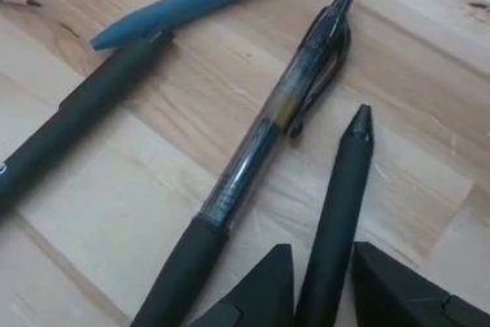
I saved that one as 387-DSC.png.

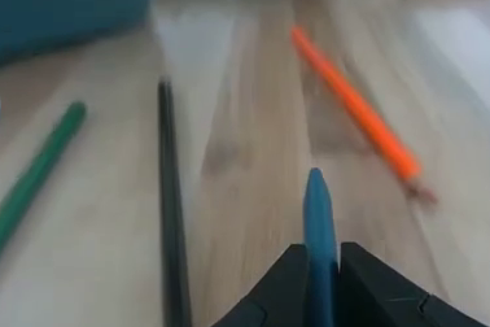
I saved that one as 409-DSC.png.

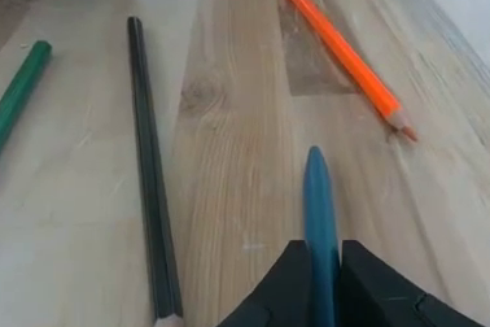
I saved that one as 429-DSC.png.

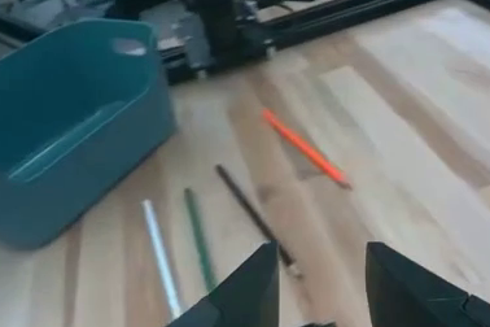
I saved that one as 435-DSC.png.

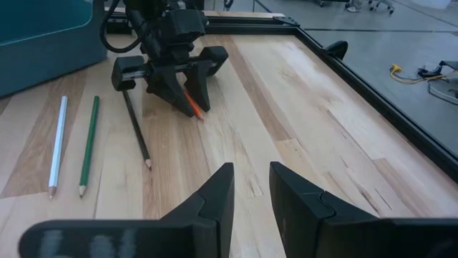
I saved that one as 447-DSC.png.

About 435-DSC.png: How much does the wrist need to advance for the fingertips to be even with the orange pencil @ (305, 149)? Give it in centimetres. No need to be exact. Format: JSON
{"estimate_cm": 33}
